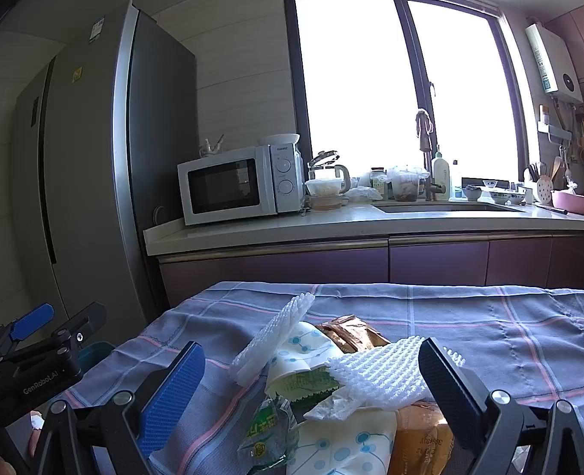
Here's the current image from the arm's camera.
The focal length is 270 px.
Input: Measure how far the surface at (285,78) and the surface at (254,114) are from each other. [centimetres] Reply in plain English.
Output: My estimate is 24.7cm.
Input: camera to the surface at (285,78) distance pls
[centimetres] Reply in plain English.
Output: 116.6cm from the camera.
Input: What's the distance from my viewpoint to the surface at (225,72), in centimetres? Reply in plain English.
Output: Looks like 117.5cm.
Input: Which would the camera see as farther away: the surface at (509,180) or the surface at (441,217)? Reply in plain English.
Output: Looks like the surface at (509,180).
Input: Say the depth of the surface at (254,114). [centimetres] Reply in plain English.
Output: Close to 121.4cm.
